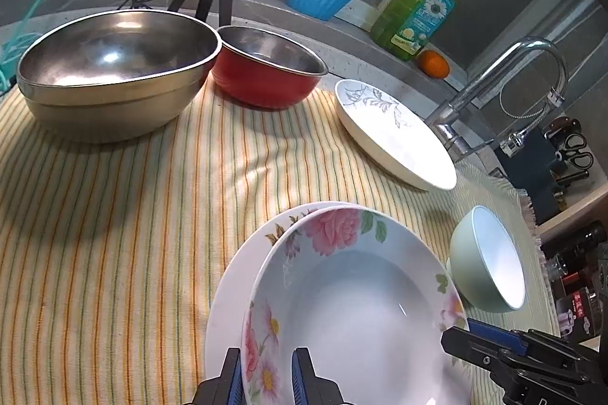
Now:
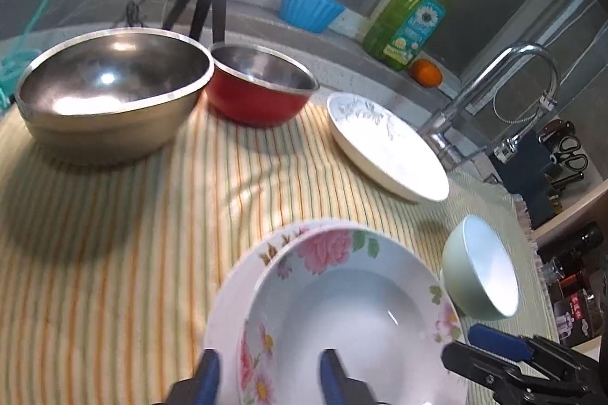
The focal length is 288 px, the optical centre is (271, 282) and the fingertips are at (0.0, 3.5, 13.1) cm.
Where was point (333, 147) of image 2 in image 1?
[340, 132]
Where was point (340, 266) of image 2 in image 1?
[348, 248]
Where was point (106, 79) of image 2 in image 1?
[110, 58]
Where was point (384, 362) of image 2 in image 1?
[390, 354]
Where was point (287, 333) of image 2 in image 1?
[294, 318]
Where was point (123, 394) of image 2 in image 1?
[121, 381]
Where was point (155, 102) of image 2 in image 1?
[161, 74]
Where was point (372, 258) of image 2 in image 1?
[380, 242]
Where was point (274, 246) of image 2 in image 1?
[282, 226]
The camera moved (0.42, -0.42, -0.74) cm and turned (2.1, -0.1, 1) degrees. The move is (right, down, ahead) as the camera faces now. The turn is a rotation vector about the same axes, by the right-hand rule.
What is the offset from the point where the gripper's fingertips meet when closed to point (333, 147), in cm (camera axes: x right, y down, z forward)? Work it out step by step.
Same point in image 1: (340, 132)
Lens distortion: too large to triangulate
Depth ≈ 27.4 cm
Right of the camera ≈ 6.5 cm
Down from the camera ≈ -14.2 cm
Offset = (right, down, depth) − fingertips = (6.5, -14.2, 27.4) − (0.0, 3.5, 13.1) = (6.5, -17.7, 14.3) cm
Would closing now pinch that exact spot? no
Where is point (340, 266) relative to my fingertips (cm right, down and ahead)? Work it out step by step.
Same point in image 1: (348, 248)
Lens distortion: small
With the camera's turn undone = (348, 248) rotated by (-2.1, 0.1, -1) degrees = (348, 257)
Shift in y = 257 − 266 = -9 px, too small to triangulate
Depth ≈ 17.9 cm
Right of the camera = (x − centre x) × depth ÷ focal length = (340 − 271) × 17.9 ÷ 288 = 4.3 cm
Down from the camera = (y − centre y) × depth ÷ focal length = (266 − 282) × 17.9 ÷ 288 = -1.0 cm
Offset = (right, down, depth) − fingertips = (4.3, -1.0, 17.9) − (0.0, 3.5, 13.1) = (4.3, -4.5, 4.8) cm
Would closing now pinch that exact spot? no
